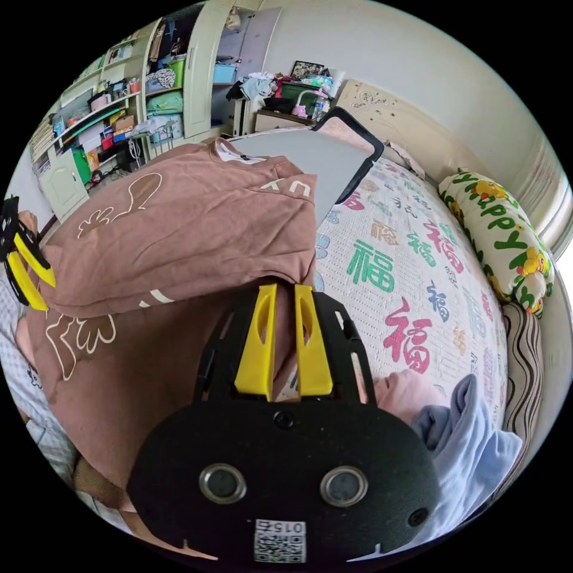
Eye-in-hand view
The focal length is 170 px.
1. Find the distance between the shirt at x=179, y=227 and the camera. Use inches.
The camera is 9 in from the shirt at x=179, y=227.
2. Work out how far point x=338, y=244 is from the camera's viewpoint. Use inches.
12 in from the camera.
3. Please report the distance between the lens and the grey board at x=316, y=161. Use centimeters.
Somewhere near 50 cm.
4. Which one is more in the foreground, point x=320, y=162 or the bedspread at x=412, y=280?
The bedspread at x=412, y=280 is in front.
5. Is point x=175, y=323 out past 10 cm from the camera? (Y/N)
Y.
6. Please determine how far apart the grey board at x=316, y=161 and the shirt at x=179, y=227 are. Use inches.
About 21 in, straight-line.
